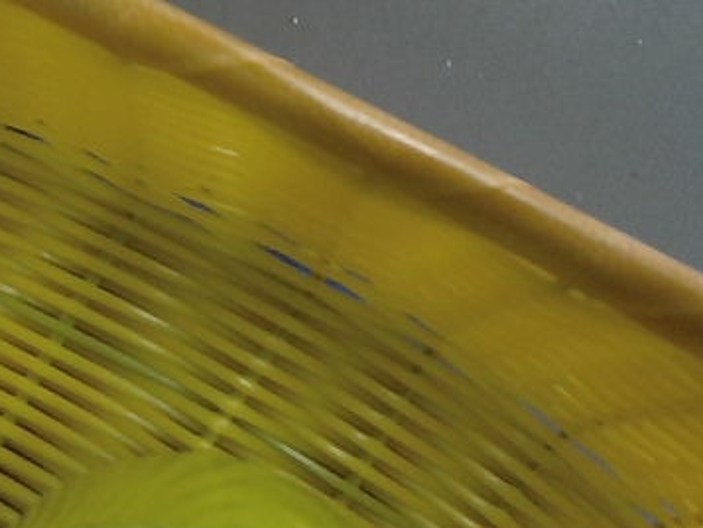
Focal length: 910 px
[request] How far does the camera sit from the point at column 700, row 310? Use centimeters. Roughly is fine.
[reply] 15 cm
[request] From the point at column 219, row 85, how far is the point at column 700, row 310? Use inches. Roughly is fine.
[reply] 3 in
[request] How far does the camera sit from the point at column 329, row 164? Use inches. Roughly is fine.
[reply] 6 in
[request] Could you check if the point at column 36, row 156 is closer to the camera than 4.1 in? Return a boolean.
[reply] false
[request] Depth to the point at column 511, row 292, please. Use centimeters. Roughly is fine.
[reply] 17 cm
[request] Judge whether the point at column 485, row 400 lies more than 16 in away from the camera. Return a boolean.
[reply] false
